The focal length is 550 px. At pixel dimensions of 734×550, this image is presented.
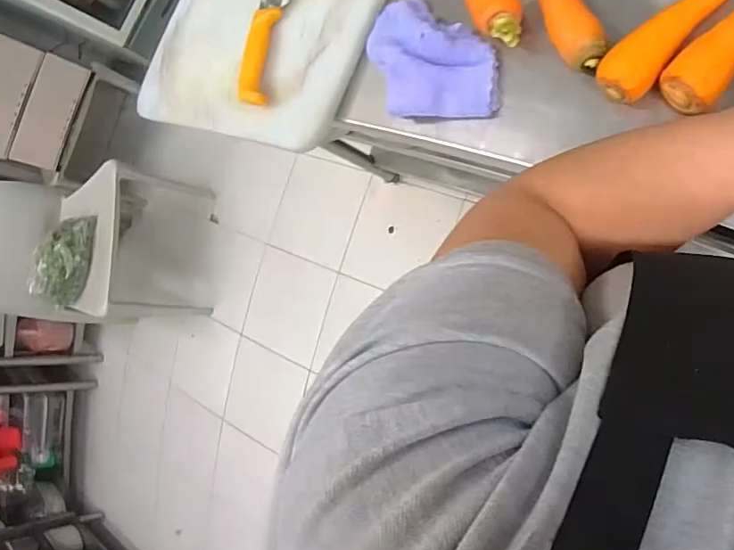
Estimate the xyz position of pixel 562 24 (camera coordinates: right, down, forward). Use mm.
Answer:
(166, -237, 447)

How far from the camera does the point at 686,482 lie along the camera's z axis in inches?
5.56

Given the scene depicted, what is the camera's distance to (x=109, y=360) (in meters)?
2.21

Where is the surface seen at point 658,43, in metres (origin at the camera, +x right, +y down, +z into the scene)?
(0.246, -0.217, 0.410)

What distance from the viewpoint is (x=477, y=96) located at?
0.51 meters

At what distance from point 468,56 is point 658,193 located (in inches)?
11.26

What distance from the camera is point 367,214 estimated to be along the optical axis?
1.54 m

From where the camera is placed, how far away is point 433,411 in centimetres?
16.7

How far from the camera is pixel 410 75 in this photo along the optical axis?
523mm

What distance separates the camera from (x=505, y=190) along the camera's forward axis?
0.32 m

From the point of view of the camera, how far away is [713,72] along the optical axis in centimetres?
36.9

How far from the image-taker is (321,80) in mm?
600

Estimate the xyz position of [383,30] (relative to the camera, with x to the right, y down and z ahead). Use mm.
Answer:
(3, -264, 557)
